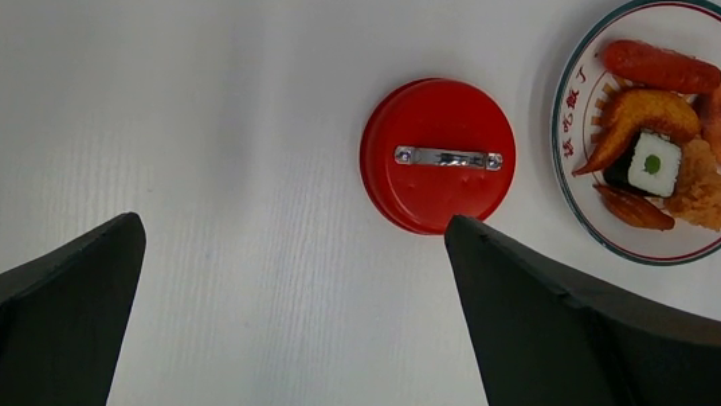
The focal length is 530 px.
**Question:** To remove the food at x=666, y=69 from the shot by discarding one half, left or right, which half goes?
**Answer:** right

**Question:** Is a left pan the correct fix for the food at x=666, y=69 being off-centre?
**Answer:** no

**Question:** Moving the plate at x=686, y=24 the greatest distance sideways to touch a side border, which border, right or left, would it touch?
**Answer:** left

